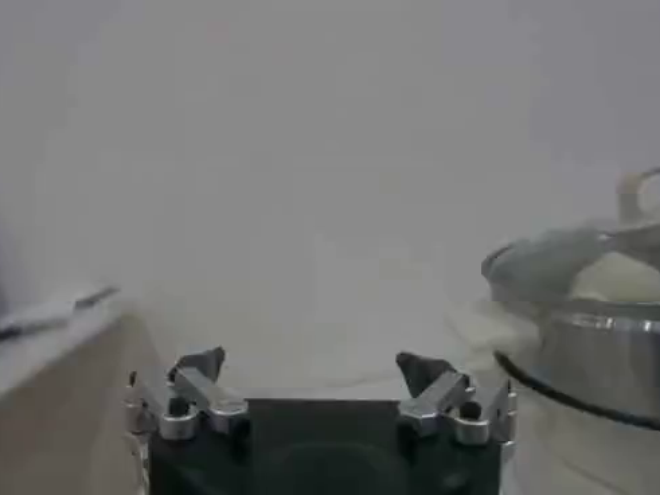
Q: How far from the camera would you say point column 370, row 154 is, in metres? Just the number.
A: 0.615
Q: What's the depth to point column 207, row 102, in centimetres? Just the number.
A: 58.4
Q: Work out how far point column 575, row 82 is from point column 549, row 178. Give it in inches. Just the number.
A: 5.4
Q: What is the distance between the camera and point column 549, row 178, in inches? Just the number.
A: 26.1
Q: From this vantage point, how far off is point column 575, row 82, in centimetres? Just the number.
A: 65.2
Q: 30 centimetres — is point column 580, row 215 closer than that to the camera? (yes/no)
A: No
